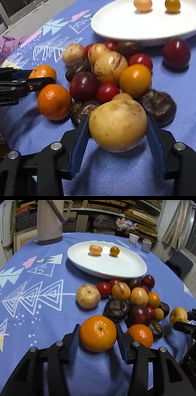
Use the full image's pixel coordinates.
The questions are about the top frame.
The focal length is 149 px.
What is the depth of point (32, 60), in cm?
33.2
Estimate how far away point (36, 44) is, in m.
0.40
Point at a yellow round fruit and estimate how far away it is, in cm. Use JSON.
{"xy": [118, 125], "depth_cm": 9.6}
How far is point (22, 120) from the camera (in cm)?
19.8
